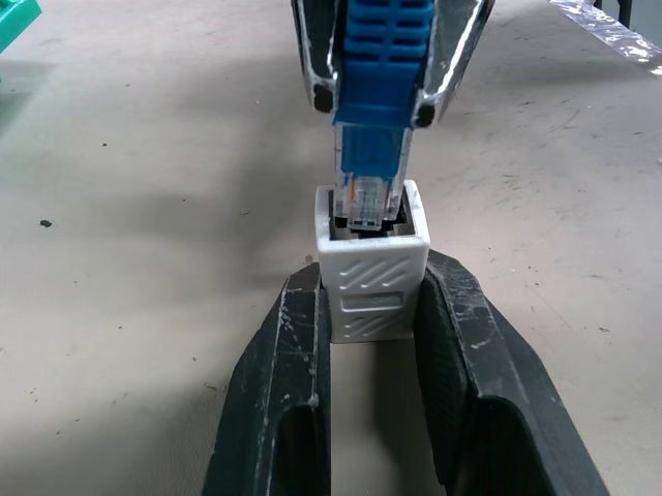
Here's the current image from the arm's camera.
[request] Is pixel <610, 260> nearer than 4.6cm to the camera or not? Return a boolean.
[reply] false
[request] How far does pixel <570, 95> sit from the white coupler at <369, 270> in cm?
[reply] 13.3cm
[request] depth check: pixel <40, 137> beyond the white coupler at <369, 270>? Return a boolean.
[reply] true
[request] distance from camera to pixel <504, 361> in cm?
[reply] I'd say 6.1cm.
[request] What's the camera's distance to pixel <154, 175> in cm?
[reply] Roughly 13.3cm from the viewpoint.
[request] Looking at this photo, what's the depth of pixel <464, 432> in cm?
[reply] I'd say 6.1cm.
